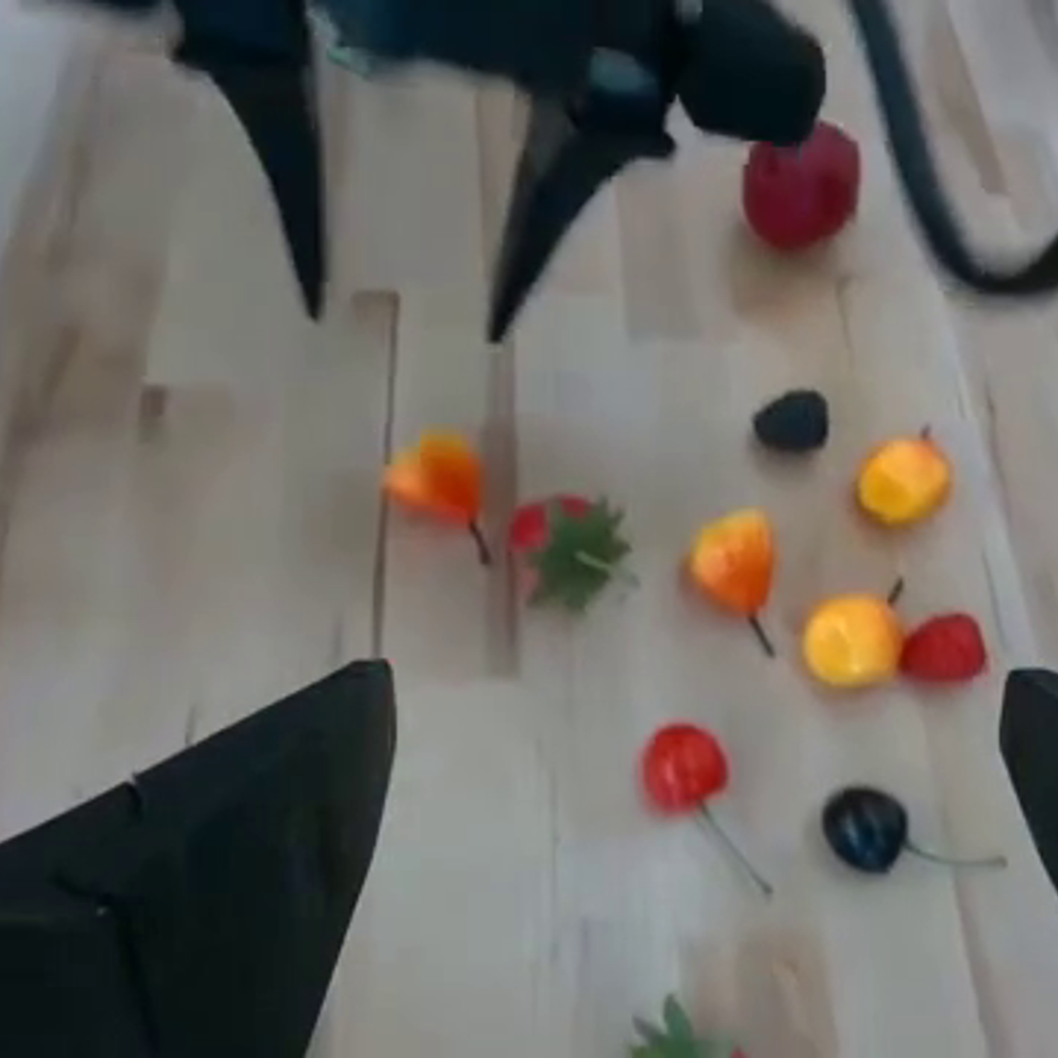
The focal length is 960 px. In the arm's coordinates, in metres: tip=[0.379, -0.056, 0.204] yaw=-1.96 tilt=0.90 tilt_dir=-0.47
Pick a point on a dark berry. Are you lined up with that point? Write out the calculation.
Dark berry: at (789, 421)
Where the gripper would land, going straight down: (584, 949)
Gap right in the picture ~ 0.066 m
Gap up in the picture ~ 0.170 m
Picture right, in the arm's axes = (cos(yaw), sin(yaw)) = (cos(-1.96), sin(-1.96)) = (-0.379, -0.925)
Picture up, in the arm's axes = (-sin(yaw), cos(yaw)) = (0.925, -0.379)
Move = gap right * picture right + gap up * picture up = 0.066 * (-0.379, -0.925) + 0.170 * (0.925, -0.379) = (0.132, -0.125) m
New position = tip + move = (0.379, -0.056) + (0.132, -0.125) = (0.511, -0.181) m
Length of the move = sqrt(0.132**2 + (-0.125)**2) = 0.182 m
Lined up (within 0.02 m)? 0.182 >= 0.02, so no
